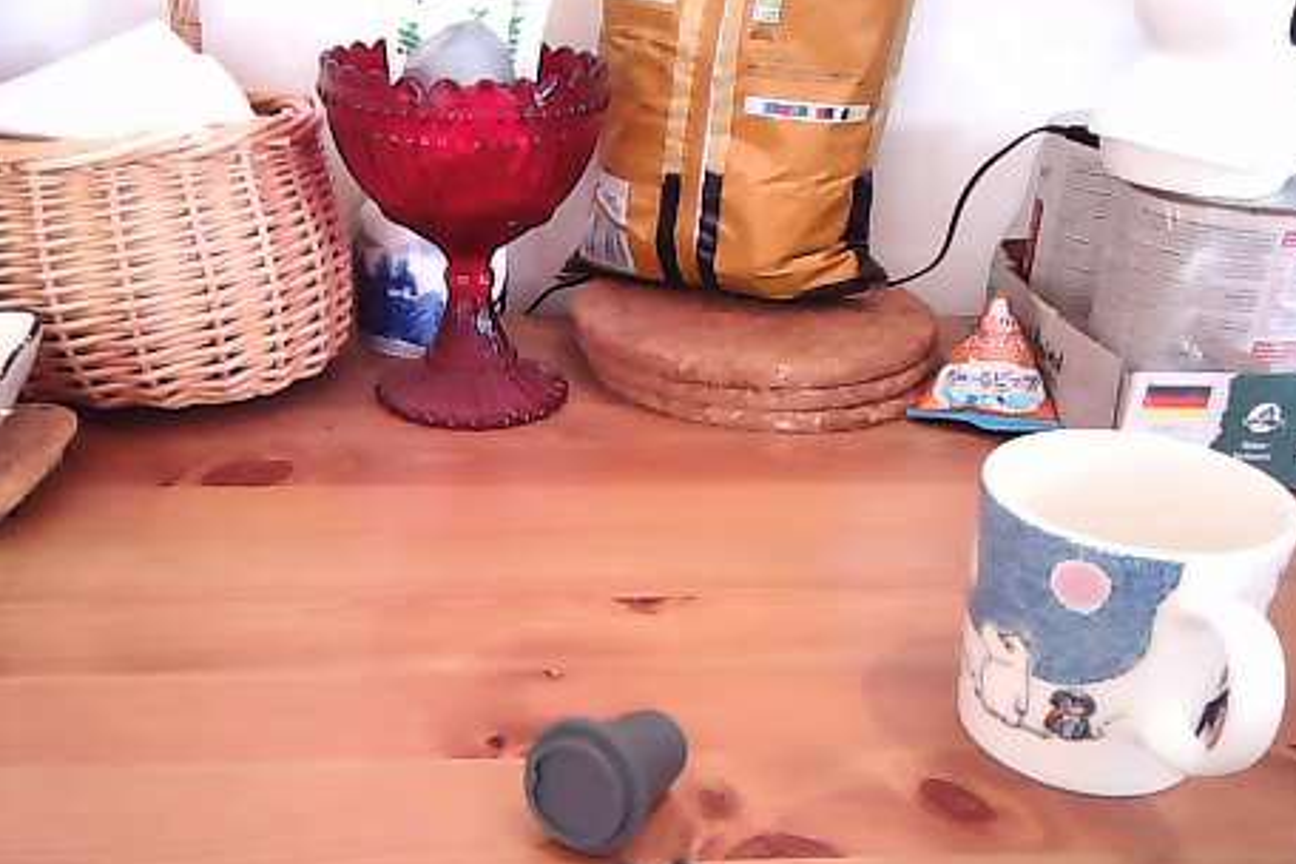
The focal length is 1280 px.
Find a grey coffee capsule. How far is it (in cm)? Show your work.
Position in the image: (609, 780)
Edge pixels: (524, 784), (672, 784)
Size in pixels = 672 - 524 = 148 px
True size ≈ 4.2 cm
Depth = focal length × true size / size in pixels = 1280 × 4.2 / 148 = 36.3 cm
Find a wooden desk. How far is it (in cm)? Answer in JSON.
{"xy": [106, 780], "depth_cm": 37.9}
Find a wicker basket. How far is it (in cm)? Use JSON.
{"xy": [106, 257], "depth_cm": 55.4}
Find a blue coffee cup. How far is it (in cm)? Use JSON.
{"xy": [1115, 609], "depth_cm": 35.0}
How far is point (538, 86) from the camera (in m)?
0.561
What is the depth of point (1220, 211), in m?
0.531
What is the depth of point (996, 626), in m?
0.378
